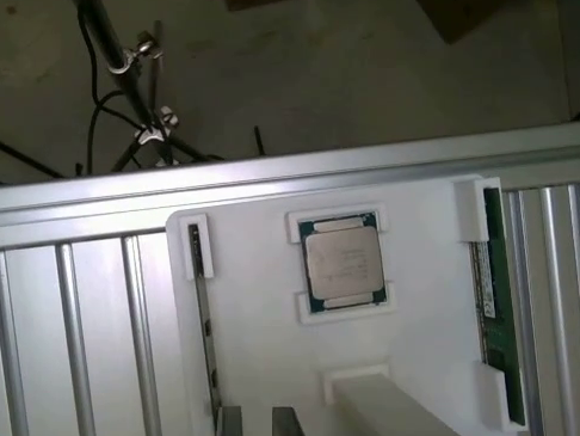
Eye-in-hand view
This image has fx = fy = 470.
### Does the square silver processor chip measure wider than 1.2 inches across?
Yep

